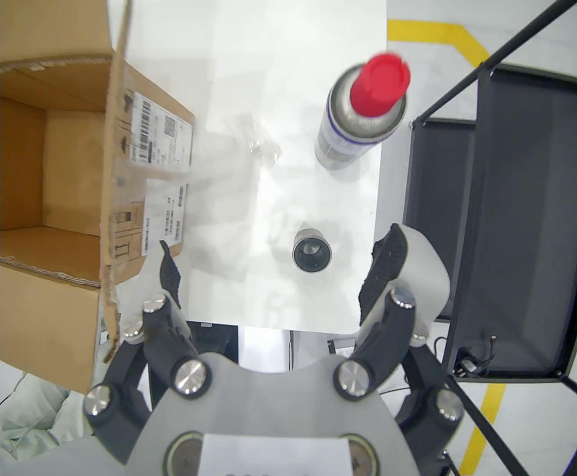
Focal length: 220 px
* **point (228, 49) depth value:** 32.9cm
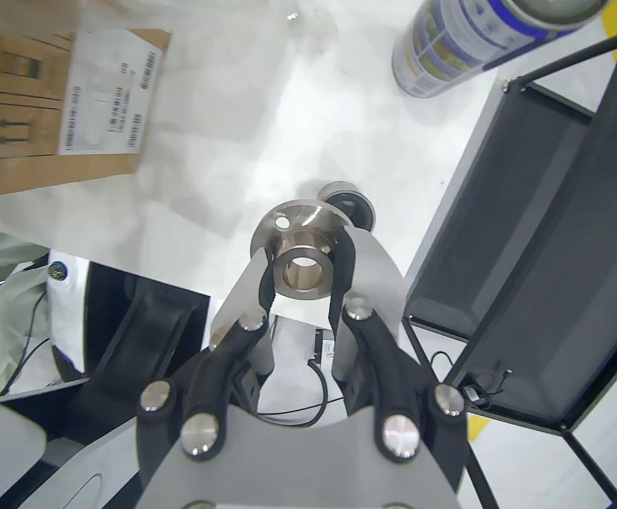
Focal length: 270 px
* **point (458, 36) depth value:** 12.5cm
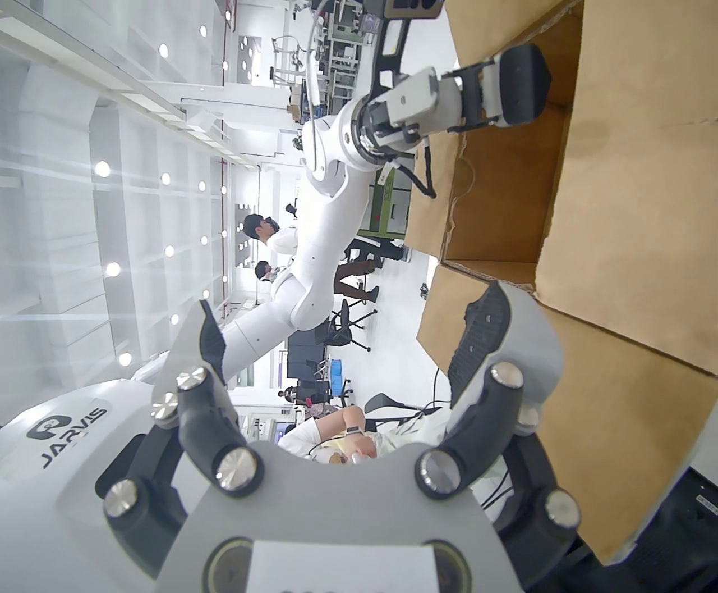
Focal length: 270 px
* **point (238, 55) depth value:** 545.7cm
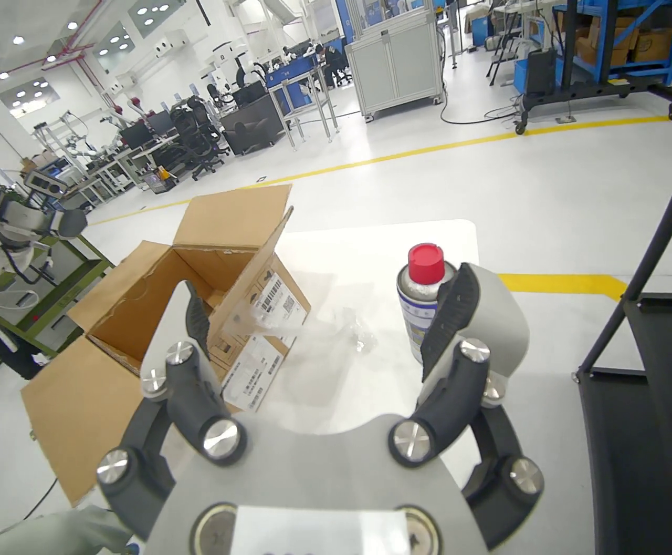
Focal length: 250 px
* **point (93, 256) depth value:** 165.4cm
